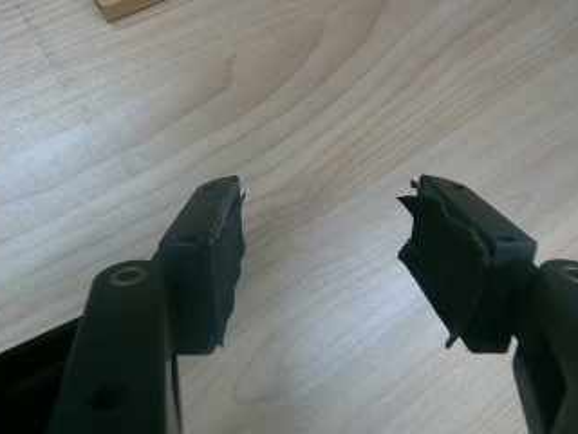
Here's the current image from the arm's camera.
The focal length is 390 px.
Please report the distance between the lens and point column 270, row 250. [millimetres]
Looks like 170 millimetres.
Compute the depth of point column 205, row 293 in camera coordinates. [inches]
Maybe 3.2 inches.
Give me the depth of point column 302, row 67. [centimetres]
Its depth is about 18.9 centimetres.
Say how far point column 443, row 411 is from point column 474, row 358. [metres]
Somewhere around 0.028 metres.
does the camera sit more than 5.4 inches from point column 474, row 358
yes
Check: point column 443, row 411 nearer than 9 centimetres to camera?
no
